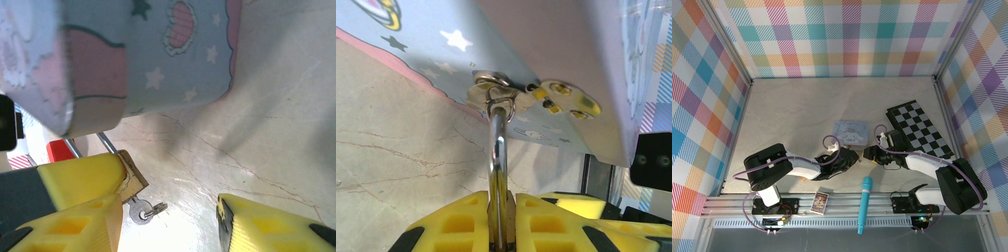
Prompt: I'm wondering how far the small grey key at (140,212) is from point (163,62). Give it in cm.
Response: 8.9 cm

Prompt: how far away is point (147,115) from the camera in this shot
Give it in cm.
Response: 14.9 cm

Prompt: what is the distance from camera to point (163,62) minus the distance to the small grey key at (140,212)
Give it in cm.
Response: -5.3 cm

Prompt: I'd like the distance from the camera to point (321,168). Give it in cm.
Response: 7.6 cm

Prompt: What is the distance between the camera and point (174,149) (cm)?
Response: 13.4 cm

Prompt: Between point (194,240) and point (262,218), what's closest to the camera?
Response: Point (262,218)

